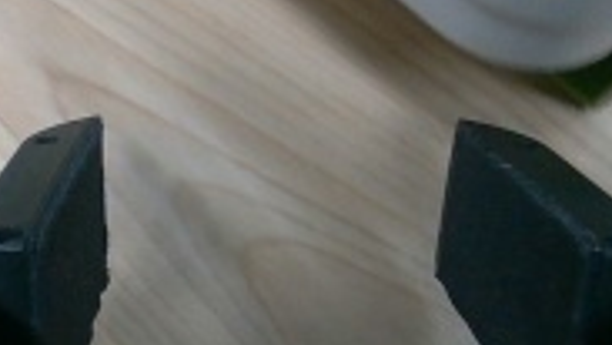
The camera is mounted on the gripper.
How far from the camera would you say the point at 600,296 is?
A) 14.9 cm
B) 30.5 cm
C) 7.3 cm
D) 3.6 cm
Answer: C) 7.3 cm
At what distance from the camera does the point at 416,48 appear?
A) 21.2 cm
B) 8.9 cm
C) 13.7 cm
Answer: C) 13.7 cm
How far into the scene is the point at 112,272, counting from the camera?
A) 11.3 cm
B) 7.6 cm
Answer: A) 11.3 cm
